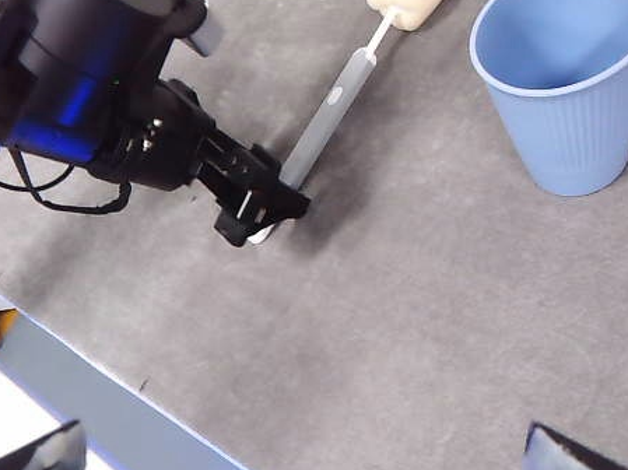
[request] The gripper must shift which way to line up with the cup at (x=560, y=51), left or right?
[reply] Right
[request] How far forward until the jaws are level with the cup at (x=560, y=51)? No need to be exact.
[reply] 26cm
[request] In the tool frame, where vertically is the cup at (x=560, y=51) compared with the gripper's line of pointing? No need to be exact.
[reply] Up by 8cm
